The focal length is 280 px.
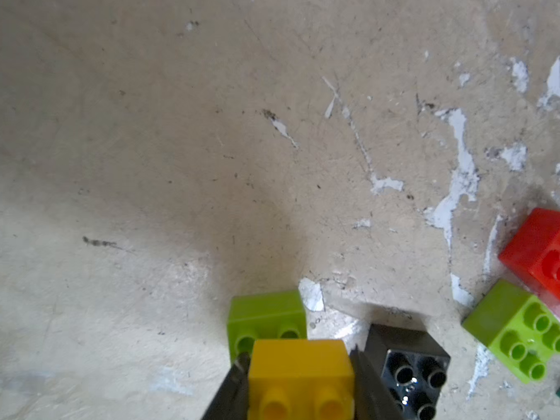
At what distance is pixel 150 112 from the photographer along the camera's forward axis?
0.115m

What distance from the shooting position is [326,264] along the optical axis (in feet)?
0.423

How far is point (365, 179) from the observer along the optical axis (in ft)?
0.406

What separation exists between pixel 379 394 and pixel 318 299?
2.39 inches

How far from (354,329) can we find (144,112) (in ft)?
0.425

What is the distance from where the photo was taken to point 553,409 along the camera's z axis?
5.93 inches

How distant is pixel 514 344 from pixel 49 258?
200 millimetres

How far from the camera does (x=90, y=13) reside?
4.28 inches

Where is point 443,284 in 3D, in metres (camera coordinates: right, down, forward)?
(0.083, 0.035, 0.134)

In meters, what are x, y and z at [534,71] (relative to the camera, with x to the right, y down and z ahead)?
(0.120, -0.061, 0.120)

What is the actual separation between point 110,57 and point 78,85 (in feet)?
0.051

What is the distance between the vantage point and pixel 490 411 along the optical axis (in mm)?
148

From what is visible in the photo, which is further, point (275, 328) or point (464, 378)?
point (464, 378)

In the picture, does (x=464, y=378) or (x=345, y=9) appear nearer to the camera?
(x=345, y=9)

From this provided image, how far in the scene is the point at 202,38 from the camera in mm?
112

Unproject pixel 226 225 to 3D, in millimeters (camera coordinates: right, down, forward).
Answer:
(-22, 6, 123)

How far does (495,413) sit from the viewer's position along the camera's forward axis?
14.8 centimetres

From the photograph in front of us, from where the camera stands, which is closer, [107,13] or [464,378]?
[107,13]

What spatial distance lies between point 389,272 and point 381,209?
3.0 cm

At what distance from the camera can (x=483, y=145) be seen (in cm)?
12.4
